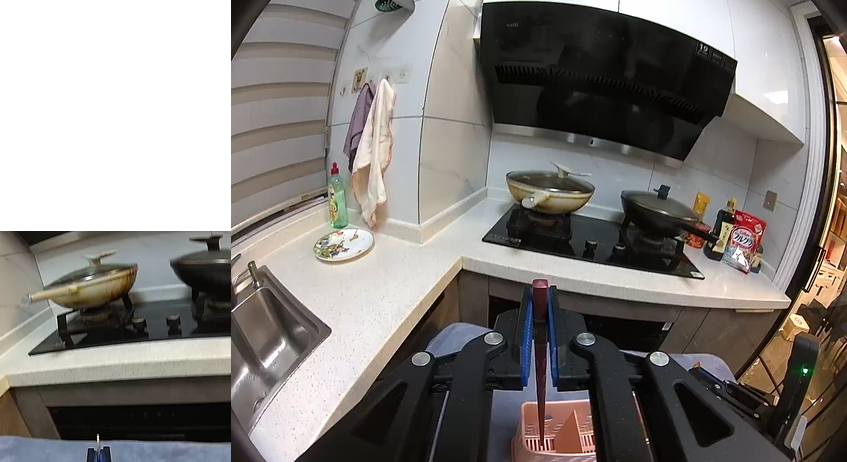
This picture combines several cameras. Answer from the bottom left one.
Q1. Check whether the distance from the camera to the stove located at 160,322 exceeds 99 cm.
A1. Nope.

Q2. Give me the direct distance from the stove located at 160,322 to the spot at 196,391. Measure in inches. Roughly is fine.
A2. 10

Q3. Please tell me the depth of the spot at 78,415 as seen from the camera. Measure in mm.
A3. 634

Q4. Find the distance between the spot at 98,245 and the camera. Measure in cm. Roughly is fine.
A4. 99

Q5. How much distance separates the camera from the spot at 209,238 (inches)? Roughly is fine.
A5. 24

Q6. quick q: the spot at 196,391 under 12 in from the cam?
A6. Nope.

